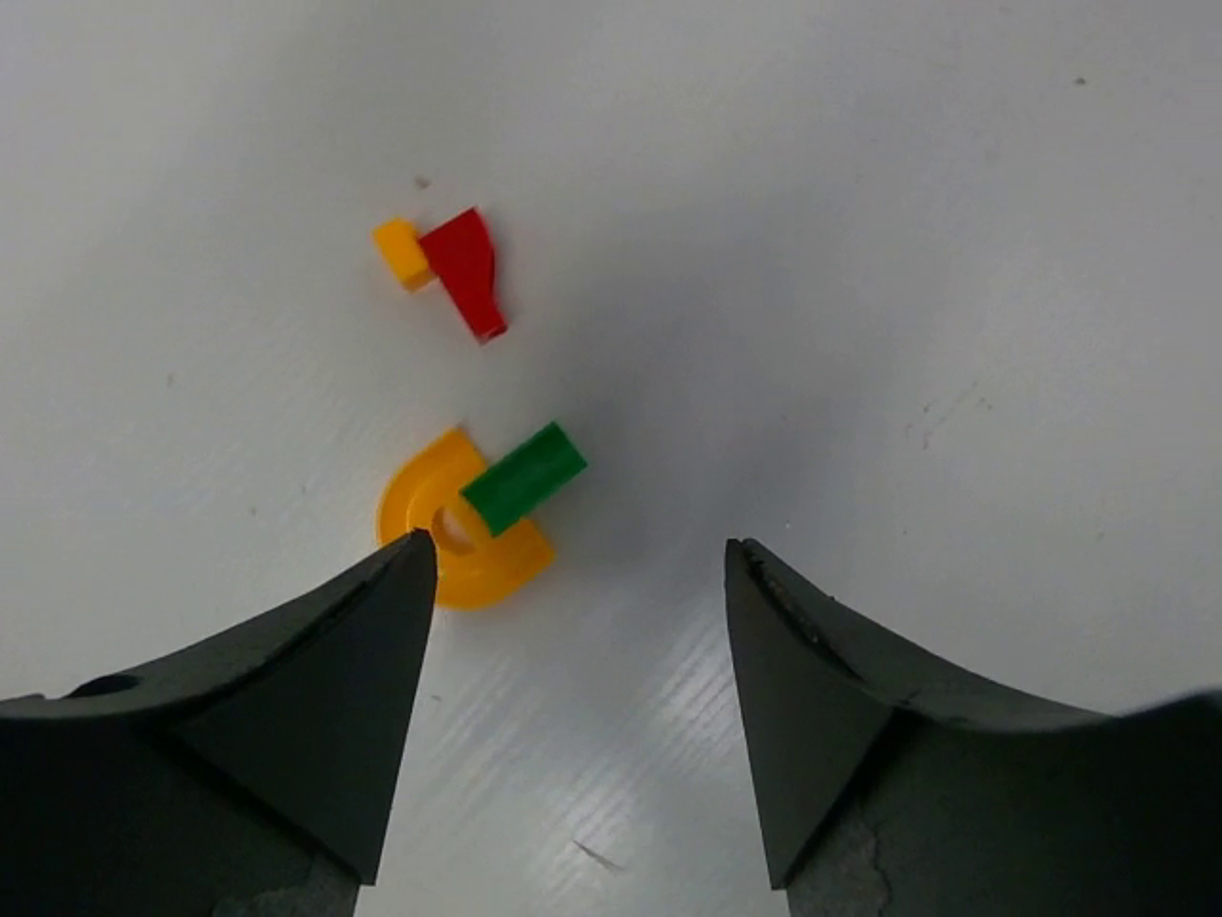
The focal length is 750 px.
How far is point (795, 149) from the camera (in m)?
0.224
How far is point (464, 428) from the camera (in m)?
0.220
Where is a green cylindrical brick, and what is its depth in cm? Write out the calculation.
Location: (545, 463)
Endpoints: (479, 513), (570, 444)
Apparent size = √((570 - 479)² + (513 - 444)²) = 114 px
Physical size ≈ 3.1 cm
Depth = focal length × physical size / apparent size = 750 × 3.1 / 114 = 20.4 cm
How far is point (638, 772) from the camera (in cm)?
22.6
